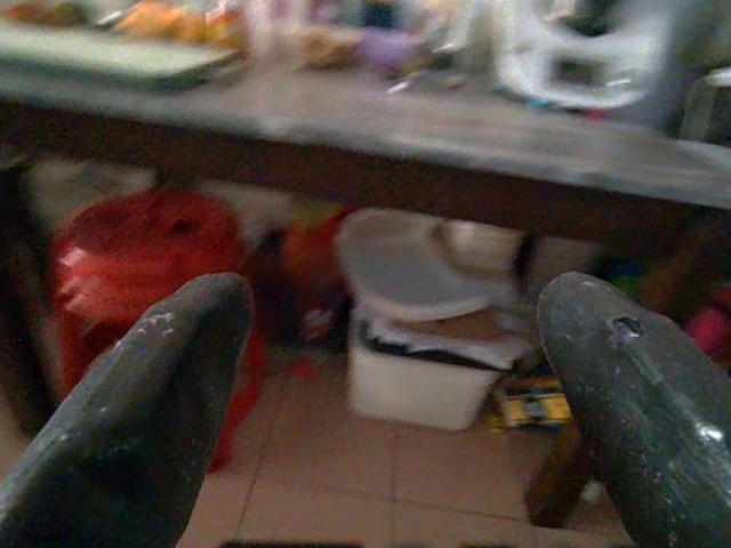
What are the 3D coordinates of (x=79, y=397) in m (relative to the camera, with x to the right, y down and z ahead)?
(-0.038, 0.016, 0.062)

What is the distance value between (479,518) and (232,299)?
0.96 meters

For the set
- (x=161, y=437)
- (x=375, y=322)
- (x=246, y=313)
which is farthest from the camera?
(x=375, y=322)

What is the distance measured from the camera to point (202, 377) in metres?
0.07

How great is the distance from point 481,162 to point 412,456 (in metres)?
0.69

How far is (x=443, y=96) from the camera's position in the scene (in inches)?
30.36

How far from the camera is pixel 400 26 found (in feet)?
3.21

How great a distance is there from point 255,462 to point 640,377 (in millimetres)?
963

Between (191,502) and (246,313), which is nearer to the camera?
(191,502)

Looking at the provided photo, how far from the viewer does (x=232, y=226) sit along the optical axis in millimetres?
847

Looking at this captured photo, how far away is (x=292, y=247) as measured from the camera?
106.9 centimetres

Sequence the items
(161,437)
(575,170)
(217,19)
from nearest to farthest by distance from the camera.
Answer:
(161,437) < (575,170) < (217,19)

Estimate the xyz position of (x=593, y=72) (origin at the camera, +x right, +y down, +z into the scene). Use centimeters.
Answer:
(39.9, -35.6, 82.1)

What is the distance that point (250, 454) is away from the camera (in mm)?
936

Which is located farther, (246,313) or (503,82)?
(503,82)

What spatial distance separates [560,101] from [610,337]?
858 mm

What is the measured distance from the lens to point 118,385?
0.06 metres

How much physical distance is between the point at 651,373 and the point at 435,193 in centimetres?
48.3

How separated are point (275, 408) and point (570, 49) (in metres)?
0.91

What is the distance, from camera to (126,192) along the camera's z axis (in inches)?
36.71

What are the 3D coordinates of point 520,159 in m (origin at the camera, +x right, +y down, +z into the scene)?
(0.172, -0.129, 0.525)

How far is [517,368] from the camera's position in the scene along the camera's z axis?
101.0 centimetres

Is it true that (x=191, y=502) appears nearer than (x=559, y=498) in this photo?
Yes
